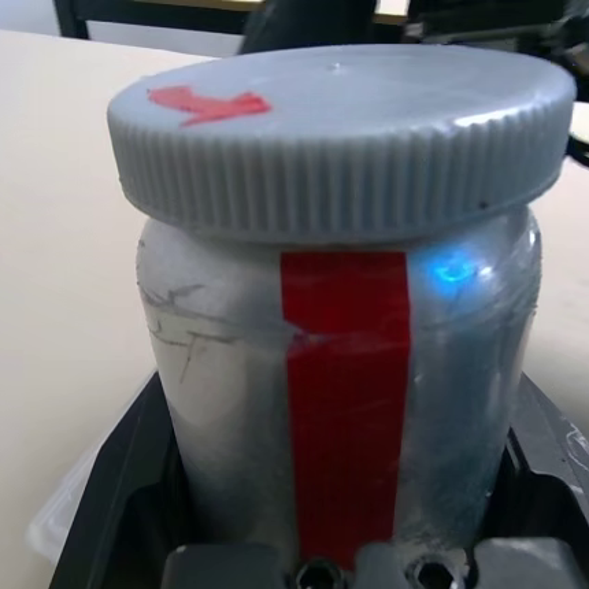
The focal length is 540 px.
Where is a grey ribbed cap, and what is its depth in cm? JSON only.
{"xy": [343, 132], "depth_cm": 5.0}
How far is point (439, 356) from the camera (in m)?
0.063
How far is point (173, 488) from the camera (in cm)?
8.4
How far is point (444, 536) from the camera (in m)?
0.081
